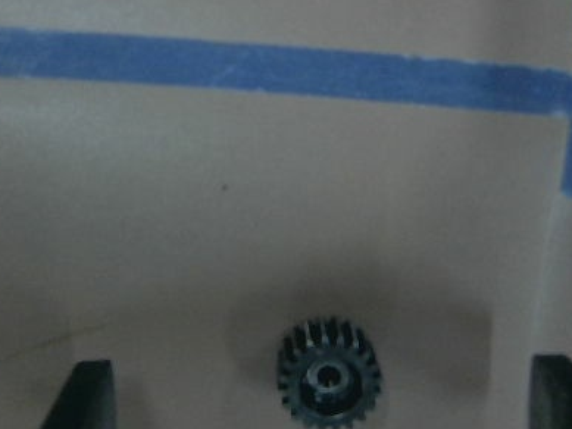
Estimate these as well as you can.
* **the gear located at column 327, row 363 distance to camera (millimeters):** 146
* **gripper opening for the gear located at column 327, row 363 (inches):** 0.8
